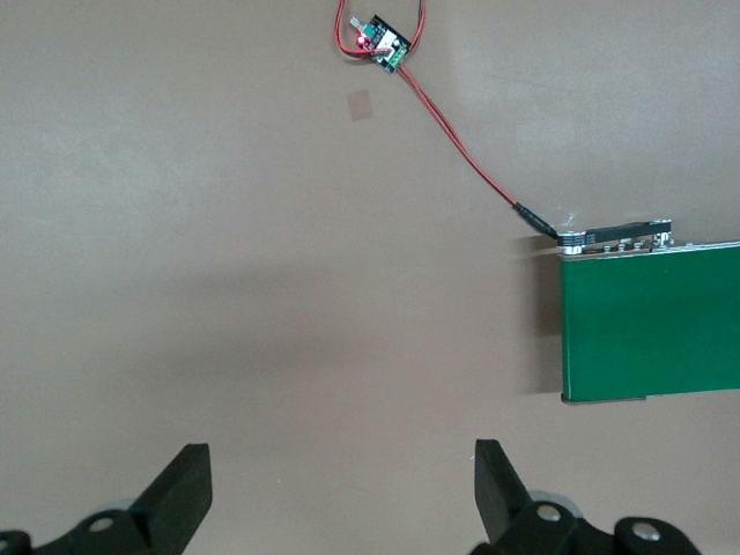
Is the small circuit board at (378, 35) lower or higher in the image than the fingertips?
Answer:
higher
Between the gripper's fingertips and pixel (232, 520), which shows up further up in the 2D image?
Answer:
the gripper's fingertips
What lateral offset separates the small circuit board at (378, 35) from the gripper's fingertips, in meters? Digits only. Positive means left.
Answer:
-0.015
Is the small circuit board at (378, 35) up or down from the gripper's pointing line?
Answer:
up
